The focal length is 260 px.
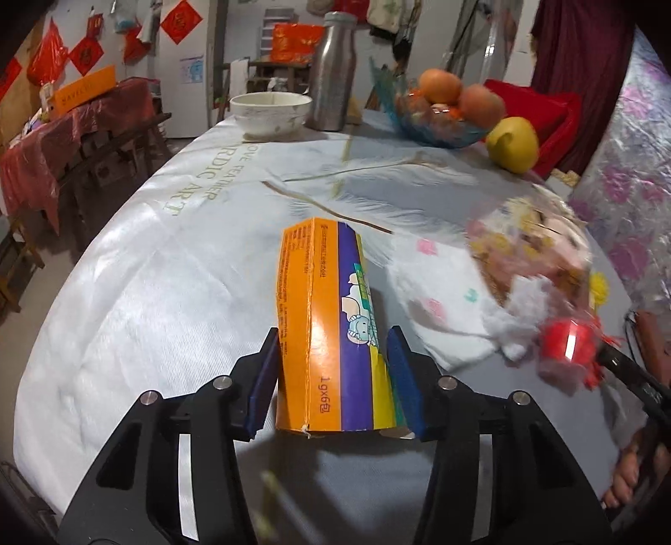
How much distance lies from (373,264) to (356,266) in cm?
5.7

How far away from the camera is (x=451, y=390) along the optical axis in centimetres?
6.9

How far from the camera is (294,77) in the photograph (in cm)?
146.3

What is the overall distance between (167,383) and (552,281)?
0.23 meters

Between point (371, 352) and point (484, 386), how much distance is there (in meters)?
0.09

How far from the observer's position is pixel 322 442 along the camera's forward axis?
0.10 m

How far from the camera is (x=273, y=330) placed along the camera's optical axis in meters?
0.11

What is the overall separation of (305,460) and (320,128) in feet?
1.41

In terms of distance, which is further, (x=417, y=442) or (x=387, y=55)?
(x=387, y=55)

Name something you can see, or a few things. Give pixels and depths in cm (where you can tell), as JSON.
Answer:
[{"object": "white tissue", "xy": [445, 302], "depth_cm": 16.4}, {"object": "blue glass fruit bowl", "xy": [436, 122]}, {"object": "yellow pomelo", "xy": [512, 145], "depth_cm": 39.2}, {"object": "white bowl", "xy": [271, 113], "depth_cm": 27.4}, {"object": "steel bottle", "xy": [334, 71], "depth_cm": 30.9}]

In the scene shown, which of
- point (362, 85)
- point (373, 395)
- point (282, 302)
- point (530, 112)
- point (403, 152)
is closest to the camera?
point (373, 395)

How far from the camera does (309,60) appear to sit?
1.38m

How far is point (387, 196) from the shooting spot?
24.8cm

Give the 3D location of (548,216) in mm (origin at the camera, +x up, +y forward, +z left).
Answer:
(34, 120, -136)

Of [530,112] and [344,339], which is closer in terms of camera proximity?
[344,339]

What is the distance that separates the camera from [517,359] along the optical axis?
0.14m

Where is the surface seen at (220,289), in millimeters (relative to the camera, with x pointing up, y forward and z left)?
(-13, 147, 70)

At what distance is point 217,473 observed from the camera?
4.0 centimetres
